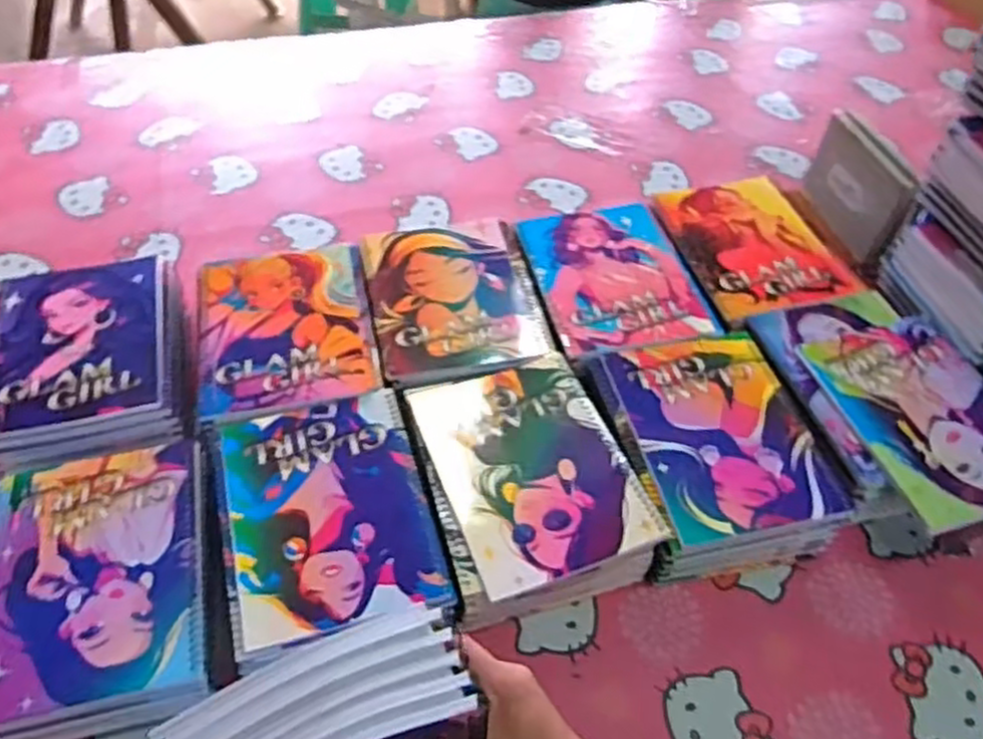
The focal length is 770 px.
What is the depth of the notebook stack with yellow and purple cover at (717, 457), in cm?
68.5
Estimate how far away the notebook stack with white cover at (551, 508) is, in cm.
65.5
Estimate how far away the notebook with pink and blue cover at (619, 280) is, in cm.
78.6
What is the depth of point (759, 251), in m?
0.819
